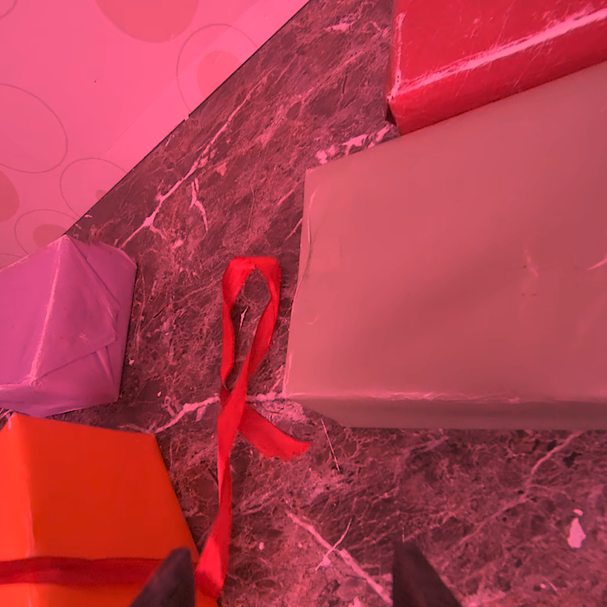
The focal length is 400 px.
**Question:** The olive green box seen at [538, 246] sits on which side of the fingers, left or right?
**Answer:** right

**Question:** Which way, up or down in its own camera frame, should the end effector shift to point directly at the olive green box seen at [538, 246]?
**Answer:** up

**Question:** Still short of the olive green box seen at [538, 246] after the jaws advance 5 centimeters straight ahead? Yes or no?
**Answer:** yes

